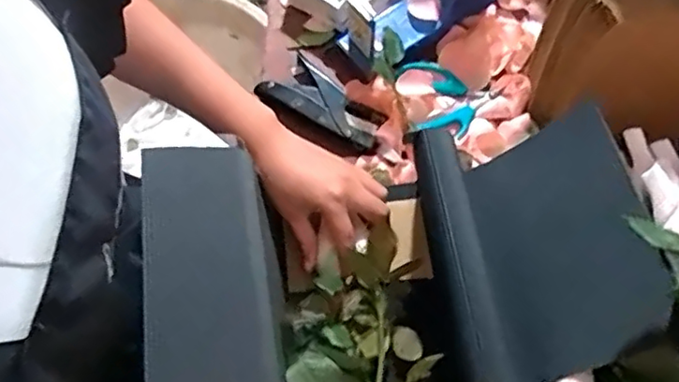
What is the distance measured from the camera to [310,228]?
573 millimetres

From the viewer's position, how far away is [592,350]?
513 mm

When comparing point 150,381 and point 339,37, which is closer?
point 150,381

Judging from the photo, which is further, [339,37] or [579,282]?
[339,37]

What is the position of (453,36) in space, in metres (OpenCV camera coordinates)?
(0.139, -0.188, 0.750)

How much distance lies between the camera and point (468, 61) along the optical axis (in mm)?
743

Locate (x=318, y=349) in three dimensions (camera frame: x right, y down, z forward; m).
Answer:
(-0.018, 0.137, 0.533)

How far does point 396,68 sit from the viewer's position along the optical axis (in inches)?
28.89

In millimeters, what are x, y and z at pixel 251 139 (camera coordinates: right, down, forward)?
(-81, -48, 563)

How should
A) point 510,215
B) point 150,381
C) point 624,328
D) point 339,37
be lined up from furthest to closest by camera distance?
1. point 339,37
2. point 510,215
3. point 624,328
4. point 150,381

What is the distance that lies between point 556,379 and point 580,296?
74mm

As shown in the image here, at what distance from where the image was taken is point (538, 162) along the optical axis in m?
0.551

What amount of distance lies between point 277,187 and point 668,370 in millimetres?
349

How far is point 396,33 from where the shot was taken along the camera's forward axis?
735 mm

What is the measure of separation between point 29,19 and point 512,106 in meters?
0.555

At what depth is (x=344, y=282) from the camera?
1.911ft

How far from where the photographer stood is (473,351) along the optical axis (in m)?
0.464

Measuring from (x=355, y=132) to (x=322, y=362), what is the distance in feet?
0.918

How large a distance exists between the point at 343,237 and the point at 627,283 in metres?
0.239

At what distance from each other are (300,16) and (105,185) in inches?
20.70

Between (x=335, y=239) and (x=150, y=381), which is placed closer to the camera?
(x=150, y=381)

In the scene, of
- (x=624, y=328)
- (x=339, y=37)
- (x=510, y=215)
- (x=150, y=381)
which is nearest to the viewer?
(x=150, y=381)

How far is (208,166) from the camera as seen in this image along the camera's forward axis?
0.502 meters
